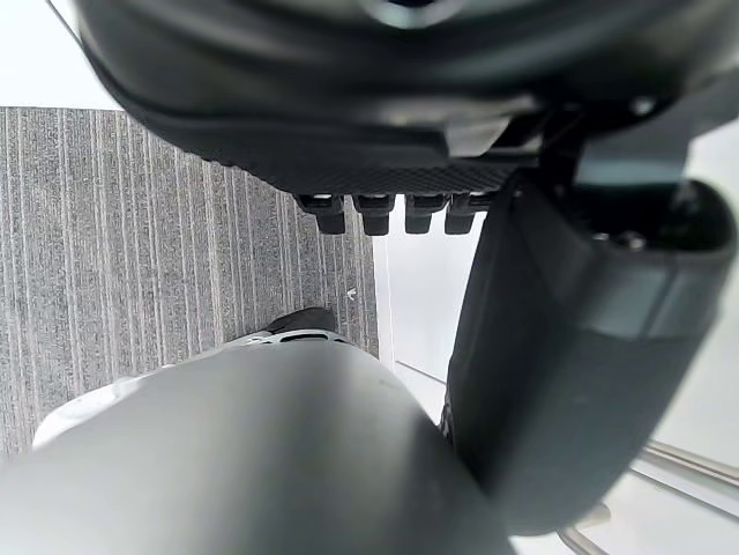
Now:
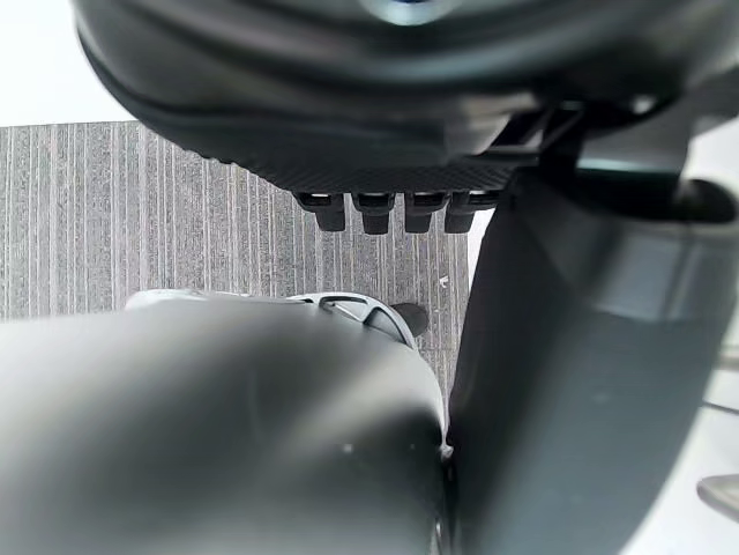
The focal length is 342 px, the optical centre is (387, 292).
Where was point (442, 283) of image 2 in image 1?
[350, 296]
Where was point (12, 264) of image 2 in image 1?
out of view
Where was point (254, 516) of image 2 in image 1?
out of view
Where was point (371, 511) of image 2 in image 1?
out of view
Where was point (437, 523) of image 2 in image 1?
out of view
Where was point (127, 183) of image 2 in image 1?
out of view
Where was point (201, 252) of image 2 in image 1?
[66, 268]
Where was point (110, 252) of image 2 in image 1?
out of view
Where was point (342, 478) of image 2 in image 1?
out of view
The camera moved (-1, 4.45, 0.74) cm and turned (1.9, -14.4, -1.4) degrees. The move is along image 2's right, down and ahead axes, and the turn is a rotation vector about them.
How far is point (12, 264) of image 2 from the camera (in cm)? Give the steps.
Same point in image 1: out of view, so can't triangulate
Estimated depth ≈ 59.8 cm
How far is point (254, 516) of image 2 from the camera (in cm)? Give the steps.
Same point in image 1: out of view, so can't triangulate
Estimated depth ≈ 5.7 cm
